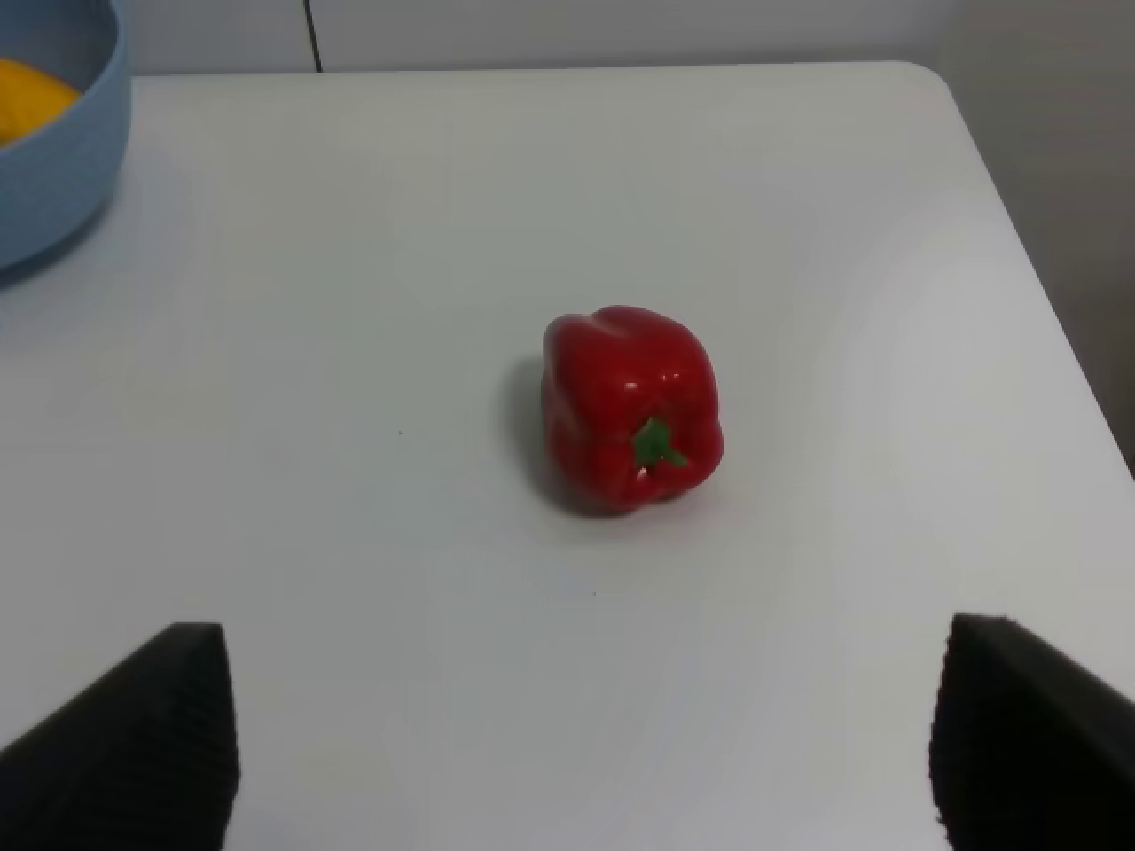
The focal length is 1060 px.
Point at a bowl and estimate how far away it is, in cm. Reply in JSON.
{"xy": [61, 169], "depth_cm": 49.2}
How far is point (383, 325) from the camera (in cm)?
53.9
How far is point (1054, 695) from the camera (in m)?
0.098
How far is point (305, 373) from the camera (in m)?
0.518
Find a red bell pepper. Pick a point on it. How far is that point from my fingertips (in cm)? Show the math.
Where the fingertips would meet: at (604, 706), depth ≈ 12.0 cm
Red bell pepper: at (632, 429), depth ≈ 43.6 cm
Forward = object depth - fingertip depth = 43.6 - 12.0 = 31.6 cm
Right of the fingertips ≈ 2.4 cm
Down from the fingertips ≈ -3.2 cm
Distance = sqrt(forward^2 + right^2 + down^2) = sqrt(31.6^2 + 2.4^2 + (-3.2)^2) = 31.9 cm
